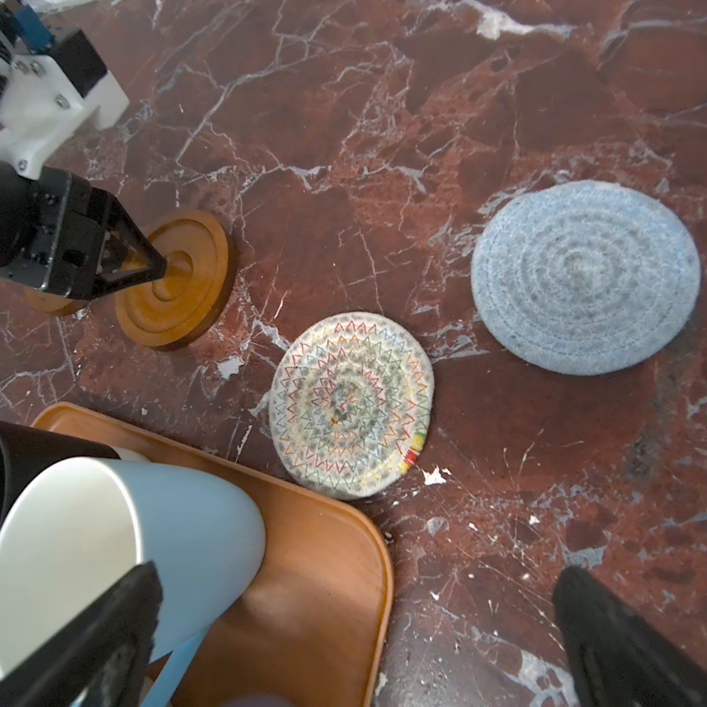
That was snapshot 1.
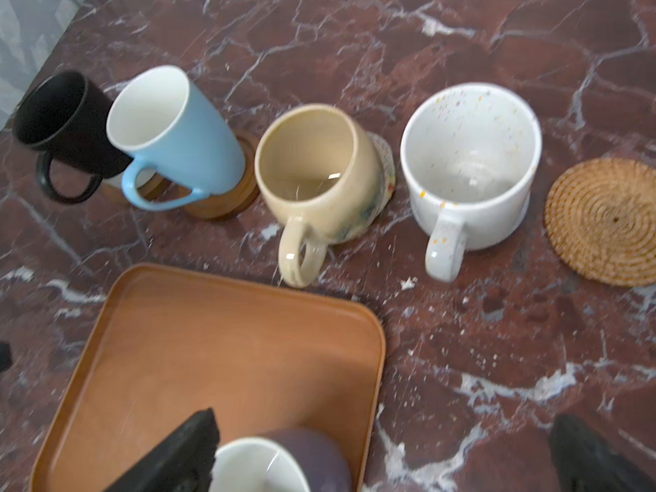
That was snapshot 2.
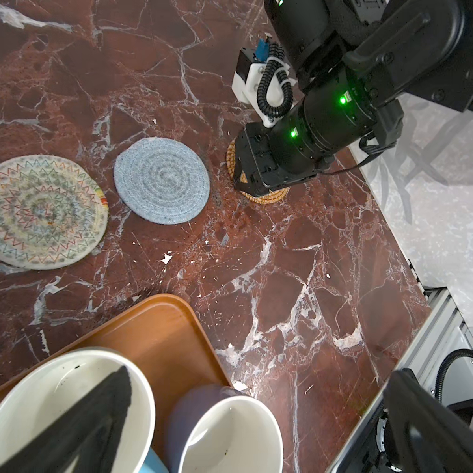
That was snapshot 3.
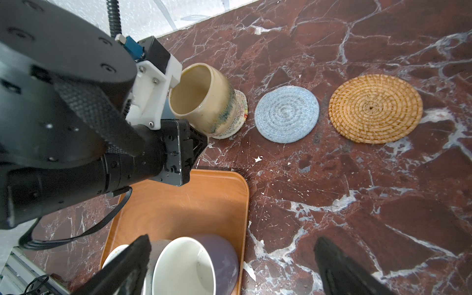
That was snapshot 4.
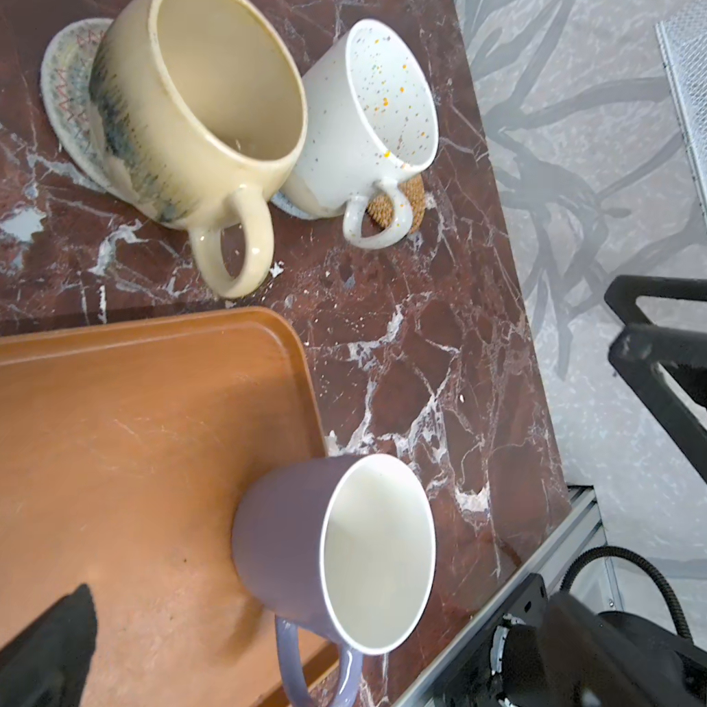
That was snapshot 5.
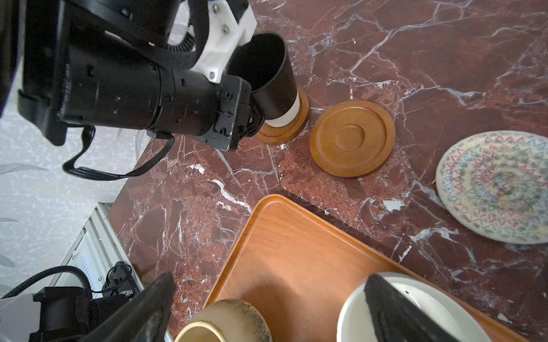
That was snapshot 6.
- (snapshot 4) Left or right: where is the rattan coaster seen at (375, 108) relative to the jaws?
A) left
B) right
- B)
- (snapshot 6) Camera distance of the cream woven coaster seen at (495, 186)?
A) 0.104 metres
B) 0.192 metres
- B)
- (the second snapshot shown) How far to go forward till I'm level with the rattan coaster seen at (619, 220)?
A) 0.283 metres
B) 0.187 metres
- B)
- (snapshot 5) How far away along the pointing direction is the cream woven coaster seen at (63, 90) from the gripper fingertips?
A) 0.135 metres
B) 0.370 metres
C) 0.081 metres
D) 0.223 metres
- D)
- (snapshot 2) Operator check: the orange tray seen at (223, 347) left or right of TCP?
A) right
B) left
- B)
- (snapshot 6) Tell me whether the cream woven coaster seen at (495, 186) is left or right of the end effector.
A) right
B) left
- A)
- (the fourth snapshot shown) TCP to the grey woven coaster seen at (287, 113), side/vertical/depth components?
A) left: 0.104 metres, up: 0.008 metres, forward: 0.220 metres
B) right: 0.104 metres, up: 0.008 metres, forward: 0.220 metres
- B)
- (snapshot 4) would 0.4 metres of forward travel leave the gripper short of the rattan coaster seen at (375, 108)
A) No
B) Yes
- A)
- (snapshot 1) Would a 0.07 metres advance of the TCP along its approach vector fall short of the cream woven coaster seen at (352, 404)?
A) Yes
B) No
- A)
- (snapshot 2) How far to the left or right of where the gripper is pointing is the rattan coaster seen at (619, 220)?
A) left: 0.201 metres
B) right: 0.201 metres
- B)
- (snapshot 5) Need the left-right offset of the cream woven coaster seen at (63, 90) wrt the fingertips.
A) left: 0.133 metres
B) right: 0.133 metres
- A)
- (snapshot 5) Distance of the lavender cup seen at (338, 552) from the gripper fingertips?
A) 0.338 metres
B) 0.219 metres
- B)
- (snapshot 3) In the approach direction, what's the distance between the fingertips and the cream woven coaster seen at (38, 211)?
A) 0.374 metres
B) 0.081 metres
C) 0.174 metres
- C)
